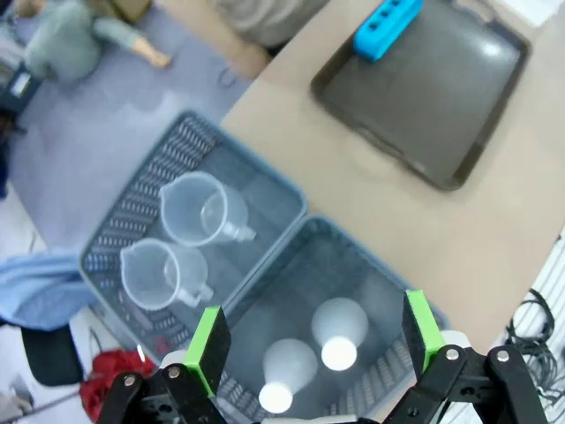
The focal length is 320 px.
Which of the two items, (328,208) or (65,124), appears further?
(65,124)

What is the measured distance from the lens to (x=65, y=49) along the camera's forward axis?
1.444 meters

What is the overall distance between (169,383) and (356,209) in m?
0.425

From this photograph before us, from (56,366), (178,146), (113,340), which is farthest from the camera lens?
(113,340)

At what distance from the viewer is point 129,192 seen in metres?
0.427

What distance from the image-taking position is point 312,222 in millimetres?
389

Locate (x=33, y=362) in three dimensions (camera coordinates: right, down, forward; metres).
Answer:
(-1.299, 0.748, 1.157)

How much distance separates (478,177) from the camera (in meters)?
0.455

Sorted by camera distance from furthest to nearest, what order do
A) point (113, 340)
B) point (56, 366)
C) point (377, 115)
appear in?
1. point (113, 340)
2. point (56, 366)
3. point (377, 115)

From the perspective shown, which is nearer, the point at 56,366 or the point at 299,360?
the point at 299,360

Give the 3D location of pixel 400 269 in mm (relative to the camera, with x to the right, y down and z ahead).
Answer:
(176, 80, 465)

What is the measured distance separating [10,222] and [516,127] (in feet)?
9.464

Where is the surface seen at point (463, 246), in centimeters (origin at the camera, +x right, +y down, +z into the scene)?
(28.1, 4.6, 45.0)

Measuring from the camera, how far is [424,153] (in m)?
0.471

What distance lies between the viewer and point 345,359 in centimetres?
32.7

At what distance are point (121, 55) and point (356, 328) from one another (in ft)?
7.127

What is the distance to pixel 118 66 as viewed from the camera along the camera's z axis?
173.7cm

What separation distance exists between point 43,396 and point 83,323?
3.036 feet

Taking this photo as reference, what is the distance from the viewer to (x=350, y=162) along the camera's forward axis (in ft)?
1.619

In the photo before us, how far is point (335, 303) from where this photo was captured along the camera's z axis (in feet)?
1.495

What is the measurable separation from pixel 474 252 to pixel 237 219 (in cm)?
37.0

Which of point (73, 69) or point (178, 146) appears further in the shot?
point (73, 69)

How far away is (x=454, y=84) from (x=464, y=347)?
0.514m
